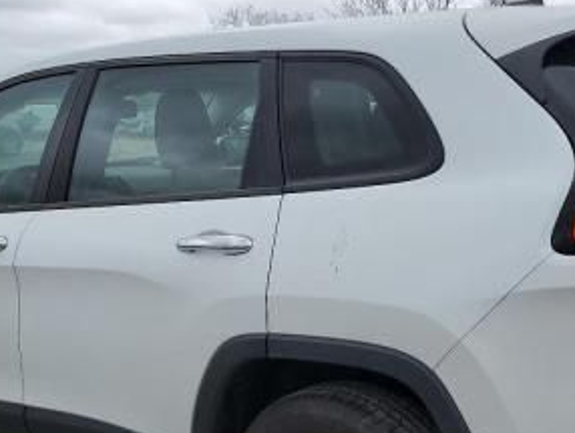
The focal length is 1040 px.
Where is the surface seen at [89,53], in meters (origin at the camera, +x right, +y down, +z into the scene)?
(-0.67, -0.55, 3.56)

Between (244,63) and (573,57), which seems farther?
(244,63)

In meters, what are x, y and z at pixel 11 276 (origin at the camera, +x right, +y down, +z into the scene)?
(-0.91, 0.20, 3.41)

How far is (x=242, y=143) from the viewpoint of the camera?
117 inches

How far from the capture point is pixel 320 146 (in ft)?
9.15

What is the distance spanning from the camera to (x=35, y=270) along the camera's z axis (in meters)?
3.33

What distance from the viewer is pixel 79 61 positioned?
3555mm

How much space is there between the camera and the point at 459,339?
92.6 inches

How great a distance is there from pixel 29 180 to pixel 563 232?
76.2 inches

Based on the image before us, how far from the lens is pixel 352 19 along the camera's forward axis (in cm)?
297

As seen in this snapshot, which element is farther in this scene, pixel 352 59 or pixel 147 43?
pixel 147 43

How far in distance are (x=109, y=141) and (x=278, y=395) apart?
1020 millimetres

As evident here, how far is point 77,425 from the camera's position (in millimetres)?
3269

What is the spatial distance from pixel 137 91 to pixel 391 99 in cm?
100

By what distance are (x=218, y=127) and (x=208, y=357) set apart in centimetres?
68

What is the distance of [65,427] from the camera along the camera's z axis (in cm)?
332

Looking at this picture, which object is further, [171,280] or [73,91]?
[73,91]

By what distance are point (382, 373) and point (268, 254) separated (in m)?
0.46

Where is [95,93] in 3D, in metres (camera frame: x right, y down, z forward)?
(-0.63, -0.40, 3.44)

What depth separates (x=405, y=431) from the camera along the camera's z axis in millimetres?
2503

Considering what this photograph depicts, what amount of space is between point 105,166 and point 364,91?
98 cm
